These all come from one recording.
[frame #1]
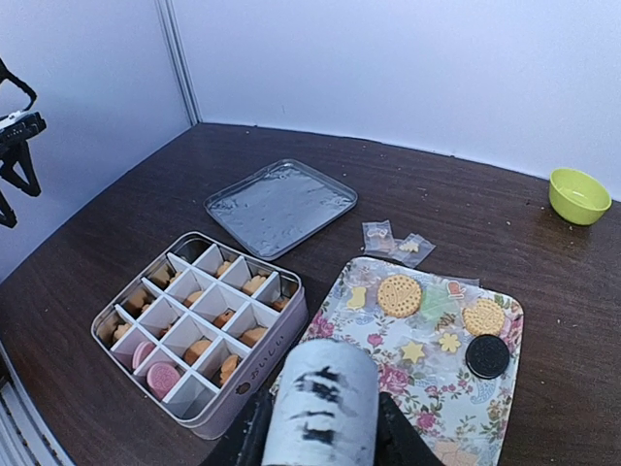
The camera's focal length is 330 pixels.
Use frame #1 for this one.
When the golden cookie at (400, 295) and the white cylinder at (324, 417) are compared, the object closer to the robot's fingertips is the white cylinder.
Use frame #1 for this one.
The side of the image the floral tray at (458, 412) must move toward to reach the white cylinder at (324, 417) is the left.
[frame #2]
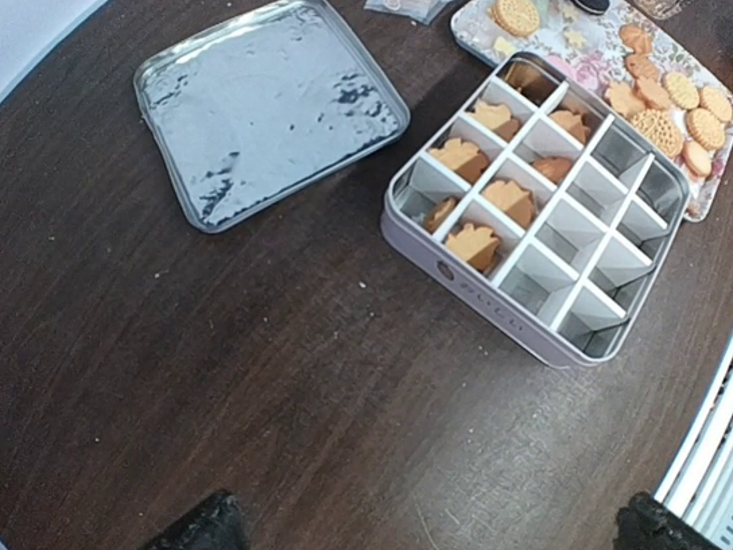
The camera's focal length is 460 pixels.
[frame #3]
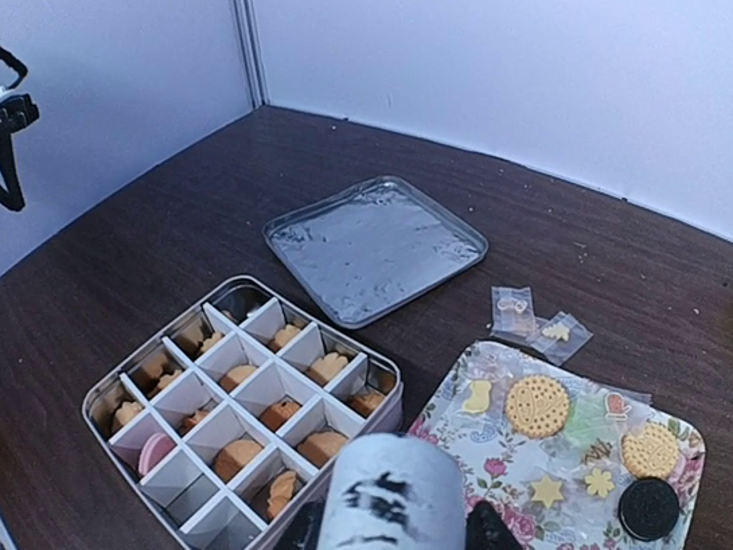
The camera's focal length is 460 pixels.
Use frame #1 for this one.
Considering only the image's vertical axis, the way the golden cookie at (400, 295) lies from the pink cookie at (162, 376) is up.
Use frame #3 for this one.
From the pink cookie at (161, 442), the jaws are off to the right as seen in the photo.
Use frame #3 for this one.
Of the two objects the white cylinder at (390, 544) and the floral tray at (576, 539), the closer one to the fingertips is the white cylinder.
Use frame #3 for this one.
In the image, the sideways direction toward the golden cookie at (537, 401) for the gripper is right.
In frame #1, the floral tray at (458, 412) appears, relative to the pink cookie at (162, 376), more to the right.
